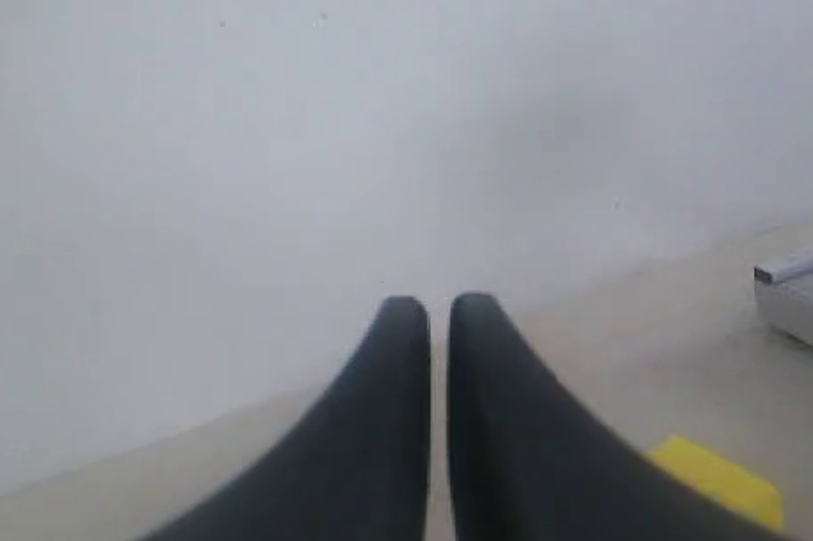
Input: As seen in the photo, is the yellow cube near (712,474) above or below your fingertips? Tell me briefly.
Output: The yellow cube near (712,474) appears below the fingertips in the photo.
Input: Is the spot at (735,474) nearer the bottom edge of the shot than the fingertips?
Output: Yep.
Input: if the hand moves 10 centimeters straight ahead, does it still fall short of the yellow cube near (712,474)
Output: Yep.
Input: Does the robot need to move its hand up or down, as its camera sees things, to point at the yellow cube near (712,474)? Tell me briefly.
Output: The gripper should go down.
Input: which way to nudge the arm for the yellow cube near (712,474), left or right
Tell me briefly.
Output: Confirmed: right.
